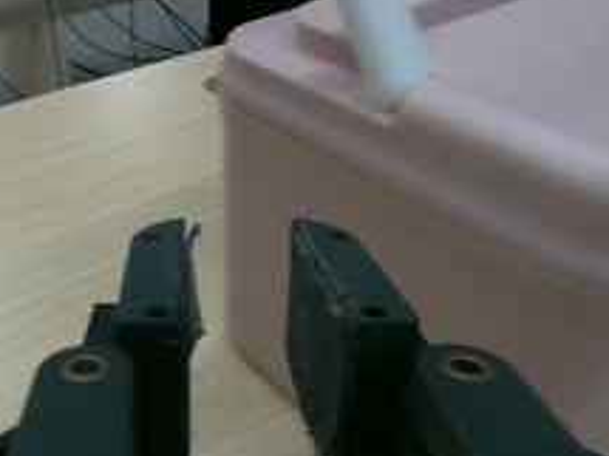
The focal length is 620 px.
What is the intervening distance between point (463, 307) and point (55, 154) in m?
0.322

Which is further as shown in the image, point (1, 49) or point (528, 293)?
point (1, 49)

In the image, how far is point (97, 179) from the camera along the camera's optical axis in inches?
15.43

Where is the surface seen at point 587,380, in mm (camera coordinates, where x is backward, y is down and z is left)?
(-185, 42, -76)

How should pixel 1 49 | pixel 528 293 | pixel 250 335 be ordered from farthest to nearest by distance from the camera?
pixel 1 49
pixel 250 335
pixel 528 293

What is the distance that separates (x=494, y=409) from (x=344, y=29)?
0.156 meters

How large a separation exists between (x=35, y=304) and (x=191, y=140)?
0.193 meters

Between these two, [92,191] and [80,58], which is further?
[80,58]

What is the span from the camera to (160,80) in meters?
0.532

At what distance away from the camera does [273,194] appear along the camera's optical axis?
228mm

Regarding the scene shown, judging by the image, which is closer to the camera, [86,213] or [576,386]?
[576,386]

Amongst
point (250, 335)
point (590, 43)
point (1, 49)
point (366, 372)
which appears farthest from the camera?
point (1, 49)

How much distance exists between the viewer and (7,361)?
26.4 cm

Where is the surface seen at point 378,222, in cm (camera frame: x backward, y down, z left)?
(-20.0, -0.2, -2.2)

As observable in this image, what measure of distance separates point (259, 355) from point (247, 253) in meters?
0.051

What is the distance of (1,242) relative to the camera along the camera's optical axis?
331mm

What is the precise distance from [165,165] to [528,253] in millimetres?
293

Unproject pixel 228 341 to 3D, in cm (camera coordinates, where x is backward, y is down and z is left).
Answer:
(-29.3, 5.4, 3.7)

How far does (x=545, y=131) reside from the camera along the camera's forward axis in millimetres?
166

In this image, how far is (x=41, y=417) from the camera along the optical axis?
5.8cm

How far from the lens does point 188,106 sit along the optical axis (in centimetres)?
49.5

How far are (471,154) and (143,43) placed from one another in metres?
2.071

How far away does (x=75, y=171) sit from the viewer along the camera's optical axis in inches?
15.64
